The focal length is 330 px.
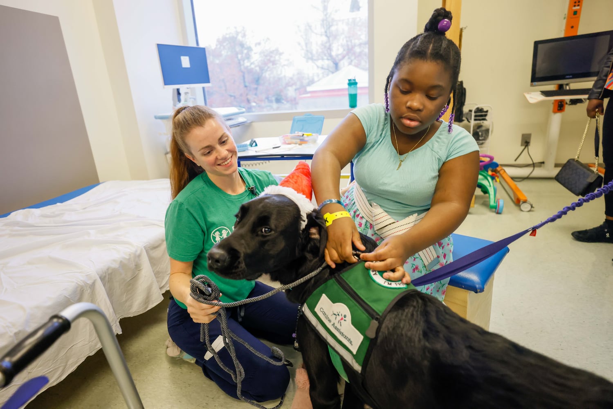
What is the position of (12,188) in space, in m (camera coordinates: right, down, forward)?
(-2.41, -0.13, 2.73)

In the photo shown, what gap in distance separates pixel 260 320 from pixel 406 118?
127cm

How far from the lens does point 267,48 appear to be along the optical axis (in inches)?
187

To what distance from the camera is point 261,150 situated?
9.60 feet

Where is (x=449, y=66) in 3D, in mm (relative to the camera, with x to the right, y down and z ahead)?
(424, -412, 992)

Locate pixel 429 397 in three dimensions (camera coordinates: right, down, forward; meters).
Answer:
(0.27, 0.43, 0.74)

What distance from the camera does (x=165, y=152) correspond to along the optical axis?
4.12 meters

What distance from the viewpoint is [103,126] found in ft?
11.6

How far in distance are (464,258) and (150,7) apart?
442 cm

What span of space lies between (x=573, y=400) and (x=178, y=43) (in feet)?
16.8

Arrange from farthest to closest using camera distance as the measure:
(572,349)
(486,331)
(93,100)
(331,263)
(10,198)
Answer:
(93,100) → (10,198) → (572,349) → (331,263) → (486,331)

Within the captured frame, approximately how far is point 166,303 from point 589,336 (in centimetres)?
261

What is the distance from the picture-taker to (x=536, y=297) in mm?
2158

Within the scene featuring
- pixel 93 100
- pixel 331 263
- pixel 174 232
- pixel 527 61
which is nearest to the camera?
pixel 331 263

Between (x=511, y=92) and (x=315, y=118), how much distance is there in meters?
2.89

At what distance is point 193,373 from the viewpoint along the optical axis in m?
1.77

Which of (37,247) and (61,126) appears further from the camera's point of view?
(61,126)

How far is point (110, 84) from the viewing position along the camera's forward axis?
360 cm

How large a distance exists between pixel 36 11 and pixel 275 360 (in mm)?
3497

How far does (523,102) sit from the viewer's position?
4.52m

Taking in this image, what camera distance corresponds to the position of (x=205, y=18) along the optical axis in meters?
4.71

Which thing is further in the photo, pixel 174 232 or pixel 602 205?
pixel 602 205

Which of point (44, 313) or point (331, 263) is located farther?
point (44, 313)
